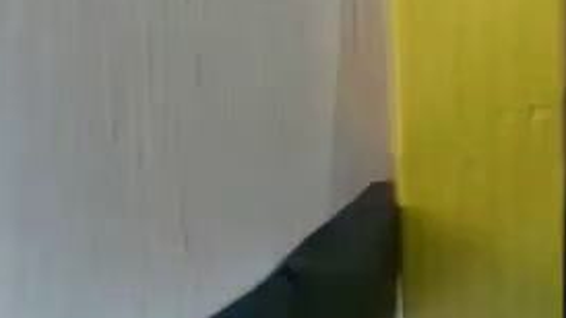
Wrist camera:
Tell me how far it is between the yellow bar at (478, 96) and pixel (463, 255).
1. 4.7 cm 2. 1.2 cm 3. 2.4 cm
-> 3
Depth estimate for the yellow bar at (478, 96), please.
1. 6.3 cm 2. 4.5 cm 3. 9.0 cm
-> 3
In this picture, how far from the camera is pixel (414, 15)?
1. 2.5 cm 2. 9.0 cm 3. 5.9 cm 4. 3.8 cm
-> 2
